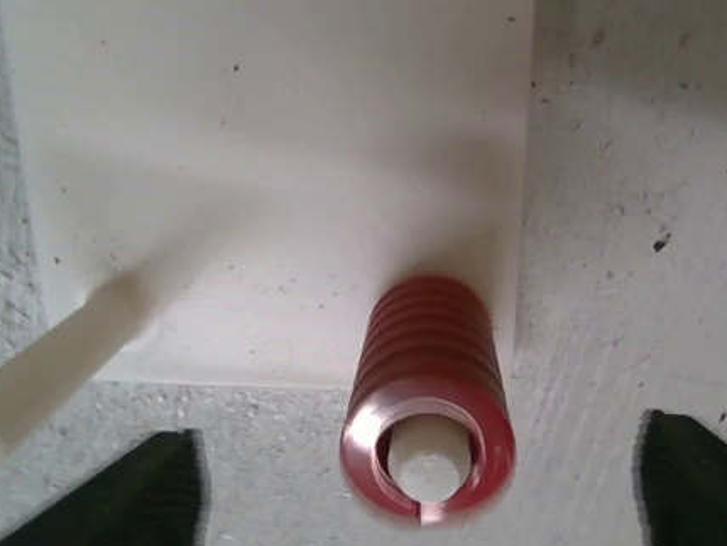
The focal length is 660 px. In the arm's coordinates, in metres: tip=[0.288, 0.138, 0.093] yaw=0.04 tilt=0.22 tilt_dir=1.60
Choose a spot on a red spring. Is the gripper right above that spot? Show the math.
Red spring: pixel (428, 360)
Spot straight below the gripper: (410, 400)
Offset right in the picture ≈ 0.003 m
Offset up in the picture ≈ 0.004 m
Picture right, in the arm's axes = (cos(yaw), sin(yaw)) = (cos(0.04), sin(0.04)) = (0.999, 0.040)
Picture up, in the arm's axes = (-sin(yaw), cos(yaw)) = (-0.040, 0.999)
Move = offset right × picture right + offset up × picture up = 0.003 × (0.999, 0.040) + 0.004 × (-0.040, 0.999) = (0.003, 0.004) m
Goal = tip + move = (0.288, 0.138) + (0.003, 0.004) = (0.291, 0.142) m
Distance to move = √(0.003² + 0.004²) = 0.005 m
Lined up (within 0.02 m)? 0.005 < 0.02, so yes
